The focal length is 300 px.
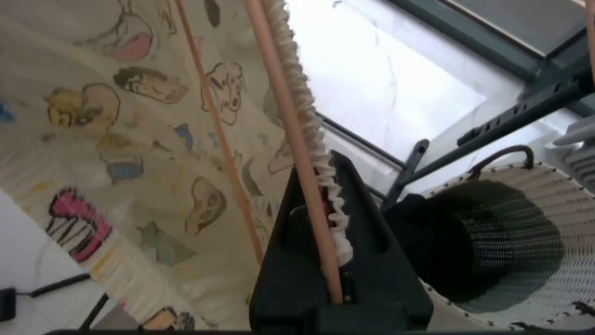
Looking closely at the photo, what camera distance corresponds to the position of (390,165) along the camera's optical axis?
1.15 meters

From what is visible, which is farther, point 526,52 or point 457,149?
point 526,52

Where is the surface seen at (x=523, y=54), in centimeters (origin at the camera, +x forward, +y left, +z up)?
(121.4, -94.5, 45.8)

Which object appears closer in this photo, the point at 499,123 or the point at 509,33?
the point at 499,123

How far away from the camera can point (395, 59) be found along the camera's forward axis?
4.111ft

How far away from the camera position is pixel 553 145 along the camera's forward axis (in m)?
1.18

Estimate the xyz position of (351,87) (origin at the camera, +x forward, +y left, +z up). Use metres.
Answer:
(1.225, -0.235, 0.323)

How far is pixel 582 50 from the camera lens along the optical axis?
3.307 feet

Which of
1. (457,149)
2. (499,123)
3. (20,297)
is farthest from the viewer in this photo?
(20,297)

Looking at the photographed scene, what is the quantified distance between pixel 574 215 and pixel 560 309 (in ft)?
0.82

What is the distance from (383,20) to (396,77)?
278 mm

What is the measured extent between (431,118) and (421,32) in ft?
1.30

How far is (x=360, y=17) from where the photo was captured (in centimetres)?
129.9

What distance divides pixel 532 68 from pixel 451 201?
0.72 m

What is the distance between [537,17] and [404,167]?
0.74 metres

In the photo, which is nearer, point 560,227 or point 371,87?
point 560,227

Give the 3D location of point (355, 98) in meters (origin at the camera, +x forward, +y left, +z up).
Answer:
(1.213, -0.248, 0.275)

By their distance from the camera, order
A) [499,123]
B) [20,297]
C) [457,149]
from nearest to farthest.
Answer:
[499,123], [457,149], [20,297]

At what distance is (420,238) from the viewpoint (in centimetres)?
64.2

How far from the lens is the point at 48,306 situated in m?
1.02

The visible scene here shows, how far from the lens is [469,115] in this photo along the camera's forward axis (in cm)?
119.9

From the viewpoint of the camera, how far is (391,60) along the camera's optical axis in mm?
1250

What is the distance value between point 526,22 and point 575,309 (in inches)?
41.10
